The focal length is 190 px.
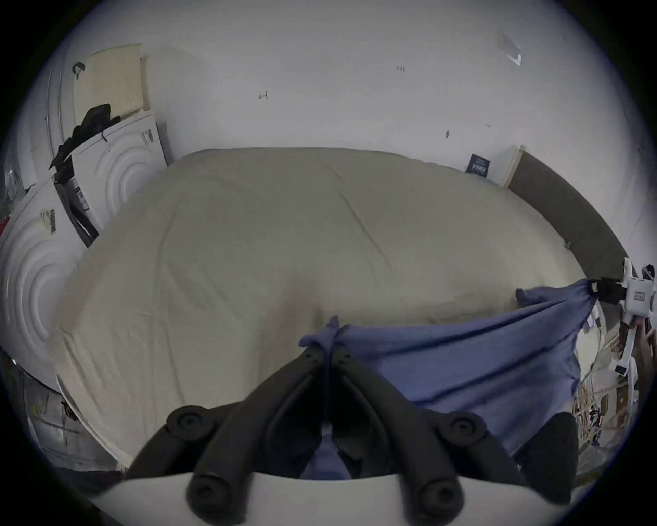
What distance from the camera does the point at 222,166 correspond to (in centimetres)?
59.7

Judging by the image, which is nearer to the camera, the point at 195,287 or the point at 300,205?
the point at 195,287

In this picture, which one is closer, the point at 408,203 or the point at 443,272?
the point at 443,272

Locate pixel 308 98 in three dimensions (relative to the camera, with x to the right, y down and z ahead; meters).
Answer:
(-0.096, -0.776, 0.694)

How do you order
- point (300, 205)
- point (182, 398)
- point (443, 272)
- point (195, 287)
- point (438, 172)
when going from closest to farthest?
point (182, 398) → point (195, 287) → point (443, 272) → point (300, 205) → point (438, 172)

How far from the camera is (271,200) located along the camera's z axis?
1.424 feet

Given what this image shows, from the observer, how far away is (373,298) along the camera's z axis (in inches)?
10.98

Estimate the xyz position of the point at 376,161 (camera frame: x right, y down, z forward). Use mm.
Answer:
(197, -424, 719)

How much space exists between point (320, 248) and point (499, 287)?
38.9 cm

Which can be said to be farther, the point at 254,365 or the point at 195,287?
the point at 195,287

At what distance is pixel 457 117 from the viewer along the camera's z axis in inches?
27.49

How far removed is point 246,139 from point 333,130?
1.490ft

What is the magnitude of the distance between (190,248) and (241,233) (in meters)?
0.109

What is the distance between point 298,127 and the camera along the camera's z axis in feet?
2.633

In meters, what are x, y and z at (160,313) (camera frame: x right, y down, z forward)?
(-0.265, 0.078, 0.224)

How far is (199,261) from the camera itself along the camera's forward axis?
0.978 ft

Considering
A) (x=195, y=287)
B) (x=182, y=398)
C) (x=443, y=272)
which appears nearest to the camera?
(x=182, y=398)

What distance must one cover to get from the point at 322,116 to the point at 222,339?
0.983 metres

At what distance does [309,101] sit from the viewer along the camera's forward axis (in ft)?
2.317

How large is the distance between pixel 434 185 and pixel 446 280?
477 millimetres

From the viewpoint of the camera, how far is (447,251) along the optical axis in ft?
1.193

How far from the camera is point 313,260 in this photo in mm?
319

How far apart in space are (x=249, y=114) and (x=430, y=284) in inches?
41.41
